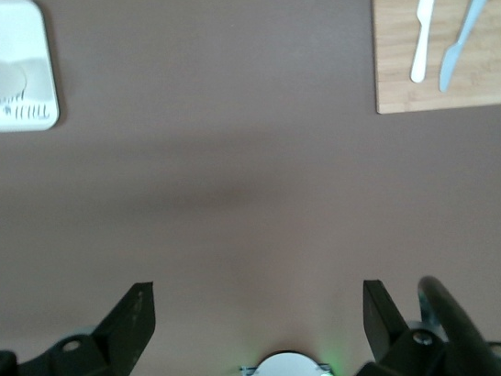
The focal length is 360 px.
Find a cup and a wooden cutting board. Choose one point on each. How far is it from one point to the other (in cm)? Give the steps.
Cup: pixel (5, 77), depth: about 59.6 cm
Wooden cutting board: pixel (493, 73), depth: about 60.8 cm
Difference in the image plane: about 83.3 cm
Depth difference = 60.8 - 59.6 = 1.2 cm
Total distance = sqrt(difference in the image plane^2 + depth difference^2) = sqrt(83.3^2 + 1.2^2) = 83.3 cm
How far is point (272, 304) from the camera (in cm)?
71.7
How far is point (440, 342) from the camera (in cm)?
9.9
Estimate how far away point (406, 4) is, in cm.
58.6
